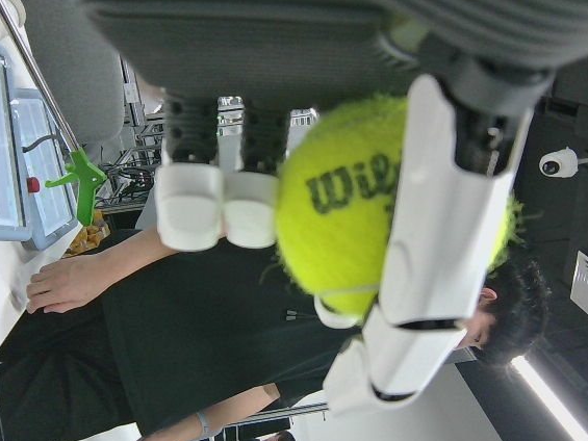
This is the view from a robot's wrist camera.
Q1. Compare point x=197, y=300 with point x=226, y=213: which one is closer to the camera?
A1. point x=226, y=213

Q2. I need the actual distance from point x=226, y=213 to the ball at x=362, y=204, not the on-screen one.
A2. about 4.4 centimeters

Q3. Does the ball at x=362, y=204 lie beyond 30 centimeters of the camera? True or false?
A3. false

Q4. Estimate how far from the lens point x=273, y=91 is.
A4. about 10.6 centimeters

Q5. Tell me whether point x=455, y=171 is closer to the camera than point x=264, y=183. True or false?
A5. true

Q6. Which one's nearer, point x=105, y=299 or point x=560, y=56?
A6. point x=560, y=56

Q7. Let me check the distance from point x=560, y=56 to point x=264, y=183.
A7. about 7.8 centimeters

